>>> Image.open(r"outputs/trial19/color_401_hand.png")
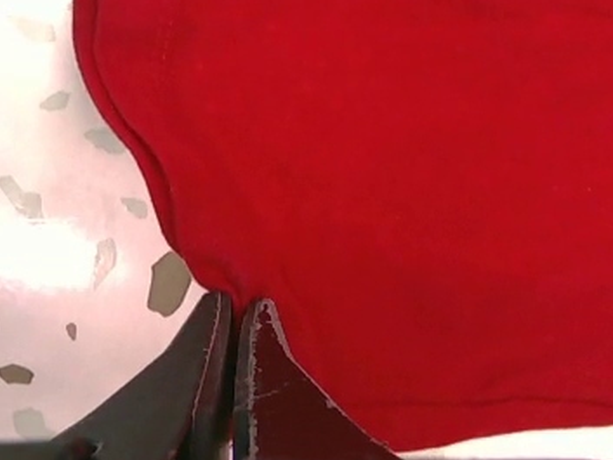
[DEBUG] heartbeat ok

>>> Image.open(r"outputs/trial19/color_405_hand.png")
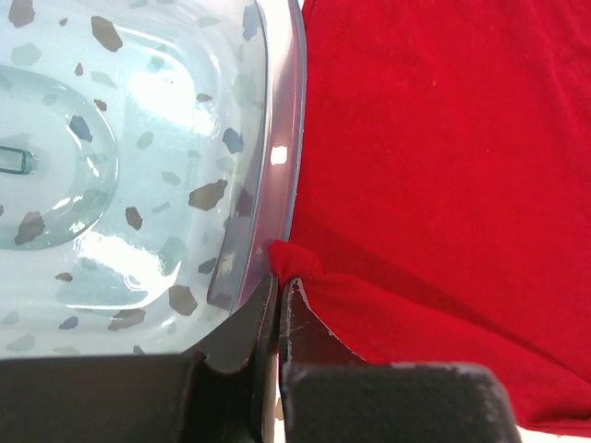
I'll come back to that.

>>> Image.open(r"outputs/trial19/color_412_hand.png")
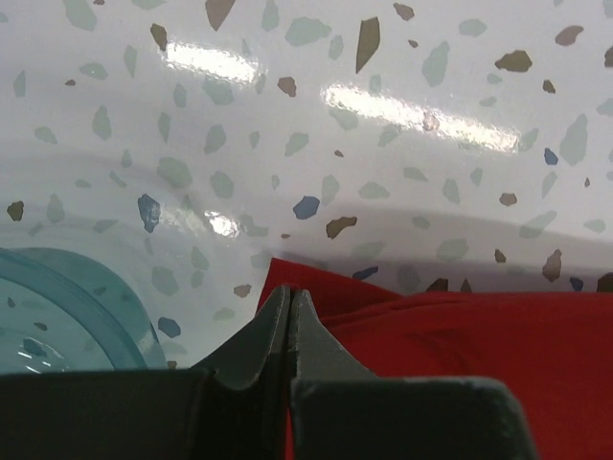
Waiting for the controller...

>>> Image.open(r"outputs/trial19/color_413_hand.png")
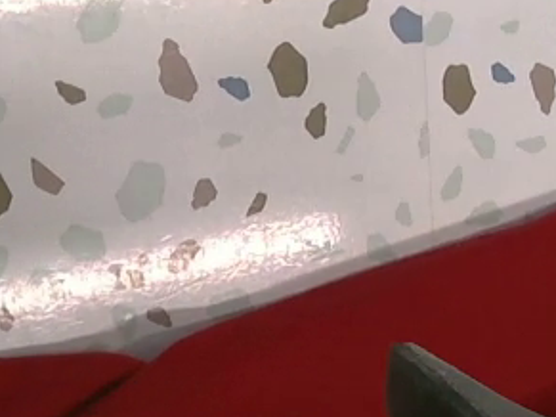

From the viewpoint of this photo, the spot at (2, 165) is 0.228 metres away.
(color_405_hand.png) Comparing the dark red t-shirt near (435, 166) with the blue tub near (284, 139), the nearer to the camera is the blue tub.
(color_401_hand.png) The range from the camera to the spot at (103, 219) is 0.198 metres.
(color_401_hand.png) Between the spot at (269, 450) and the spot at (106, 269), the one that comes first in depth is the spot at (269, 450).
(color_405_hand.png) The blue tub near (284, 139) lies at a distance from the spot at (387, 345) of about 0.156 metres.
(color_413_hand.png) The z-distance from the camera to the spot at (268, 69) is 0.259 metres.
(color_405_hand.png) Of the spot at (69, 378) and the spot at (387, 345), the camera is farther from the spot at (387, 345).
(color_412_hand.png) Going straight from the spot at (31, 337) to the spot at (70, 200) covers 0.094 metres.
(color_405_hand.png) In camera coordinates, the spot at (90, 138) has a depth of 0.204 metres.
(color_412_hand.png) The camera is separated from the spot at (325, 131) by 0.200 metres.
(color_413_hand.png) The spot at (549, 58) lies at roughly 0.307 metres from the camera.
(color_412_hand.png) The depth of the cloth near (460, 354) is 0.232 metres.
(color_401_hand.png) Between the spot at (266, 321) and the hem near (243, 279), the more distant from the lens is the hem near (243, 279).
